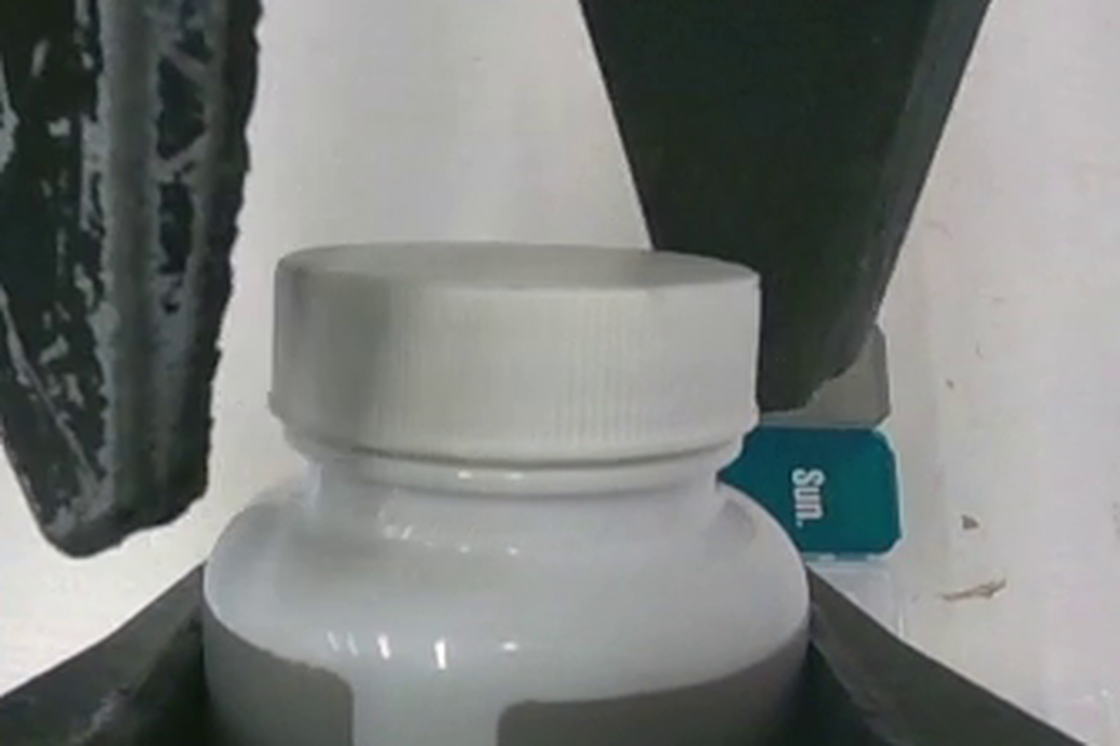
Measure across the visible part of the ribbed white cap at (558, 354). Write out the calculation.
Actual size ≈ 3.7 cm
Endpoints: (275, 354), (753, 354)
Apparent size = 753 - 275 = 478 px
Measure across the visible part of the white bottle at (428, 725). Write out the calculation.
Actual size ≈ 4.4 cm
Endpoints: (218, 725), (784, 725)
Apparent size = 784 - 218 = 566 px
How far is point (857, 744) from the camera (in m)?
0.088
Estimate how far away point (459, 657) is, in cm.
8.9
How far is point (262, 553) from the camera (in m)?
0.104
